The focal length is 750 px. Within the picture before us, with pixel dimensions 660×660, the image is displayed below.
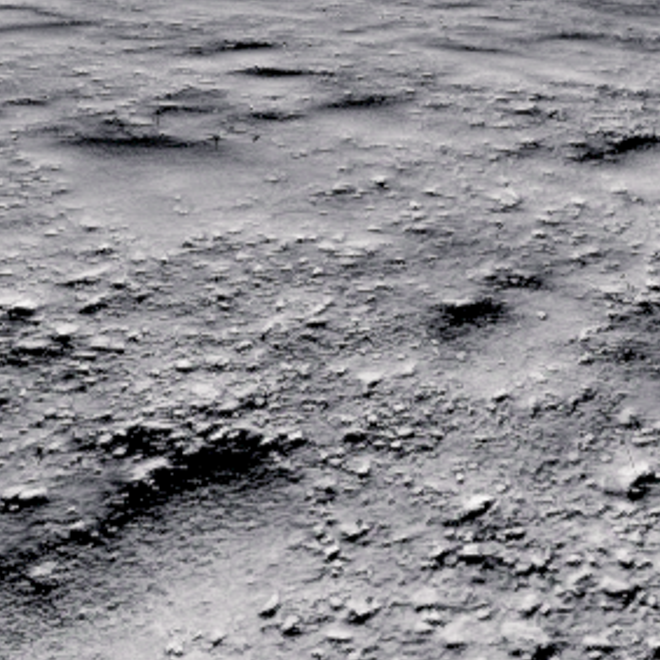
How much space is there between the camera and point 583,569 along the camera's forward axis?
87.7 inches

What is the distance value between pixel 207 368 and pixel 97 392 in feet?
1.27

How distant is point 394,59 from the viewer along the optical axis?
705 cm

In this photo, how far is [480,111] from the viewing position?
5731mm

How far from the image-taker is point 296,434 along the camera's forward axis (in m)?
2.78

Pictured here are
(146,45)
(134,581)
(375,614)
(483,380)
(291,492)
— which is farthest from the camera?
(146,45)

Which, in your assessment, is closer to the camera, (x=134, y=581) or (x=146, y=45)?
(x=134, y=581)

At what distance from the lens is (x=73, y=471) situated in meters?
2.70

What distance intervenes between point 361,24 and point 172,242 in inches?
221

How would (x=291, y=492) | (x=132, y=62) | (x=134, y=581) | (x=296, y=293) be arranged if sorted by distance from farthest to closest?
(x=132, y=62)
(x=296, y=293)
(x=291, y=492)
(x=134, y=581)

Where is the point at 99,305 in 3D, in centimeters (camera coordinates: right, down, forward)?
(-96, -13, 350)

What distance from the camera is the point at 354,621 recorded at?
217cm

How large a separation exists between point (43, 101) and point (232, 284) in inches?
125

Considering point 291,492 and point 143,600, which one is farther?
point 291,492

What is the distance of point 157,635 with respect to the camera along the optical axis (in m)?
2.19

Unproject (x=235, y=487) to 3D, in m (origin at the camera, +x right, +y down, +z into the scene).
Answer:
(-0.28, 0.48, 2.59)

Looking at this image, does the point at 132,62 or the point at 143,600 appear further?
the point at 132,62

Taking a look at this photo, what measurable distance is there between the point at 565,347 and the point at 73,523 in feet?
6.21

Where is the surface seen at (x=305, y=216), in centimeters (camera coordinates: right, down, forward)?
(-12, -64, 419)

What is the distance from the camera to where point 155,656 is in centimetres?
214

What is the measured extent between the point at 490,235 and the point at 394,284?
2.42ft

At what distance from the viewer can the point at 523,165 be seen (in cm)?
478

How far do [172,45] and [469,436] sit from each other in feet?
19.9
